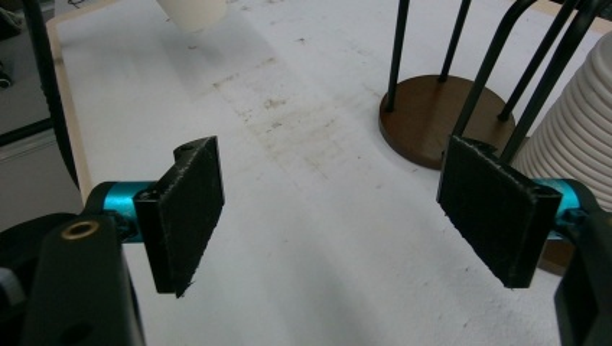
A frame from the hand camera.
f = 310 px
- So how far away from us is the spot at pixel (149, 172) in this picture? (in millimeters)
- 270 millimeters.
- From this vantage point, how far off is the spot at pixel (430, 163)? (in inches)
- 9.4 inches.
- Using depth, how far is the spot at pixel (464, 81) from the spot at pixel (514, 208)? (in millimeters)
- 245 millimeters.
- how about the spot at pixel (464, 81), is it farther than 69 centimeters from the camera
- No.
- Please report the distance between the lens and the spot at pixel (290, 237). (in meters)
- 0.219 meters.
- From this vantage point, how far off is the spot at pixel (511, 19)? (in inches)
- 6.0 inches.
